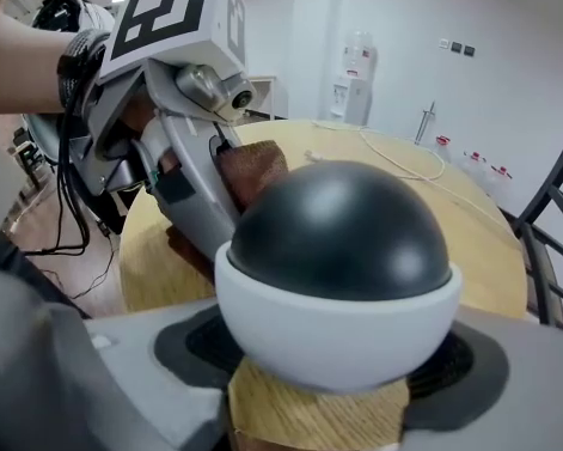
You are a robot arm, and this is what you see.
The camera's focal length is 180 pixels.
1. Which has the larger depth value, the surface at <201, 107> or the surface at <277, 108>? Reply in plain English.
The surface at <277, 108> is the more distant one.
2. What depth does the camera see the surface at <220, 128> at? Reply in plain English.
Roughly 4.6 in.
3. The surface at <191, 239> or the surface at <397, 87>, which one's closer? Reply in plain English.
The surface at <191, 239> is closest.
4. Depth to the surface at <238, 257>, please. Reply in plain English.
2.8 in from the camera.
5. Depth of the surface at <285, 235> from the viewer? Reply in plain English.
The surface at <285, 235> sits about 2.3 in away.
